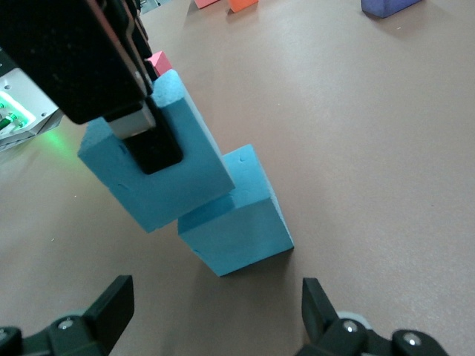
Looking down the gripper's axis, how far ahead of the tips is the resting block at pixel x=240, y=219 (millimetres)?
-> 20 mm.
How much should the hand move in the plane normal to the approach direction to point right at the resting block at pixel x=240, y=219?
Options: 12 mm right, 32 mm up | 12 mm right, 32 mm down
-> 12 mm right, 32 mm up
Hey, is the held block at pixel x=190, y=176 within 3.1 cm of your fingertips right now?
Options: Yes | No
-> No
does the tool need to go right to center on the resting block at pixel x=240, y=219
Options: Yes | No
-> Yes
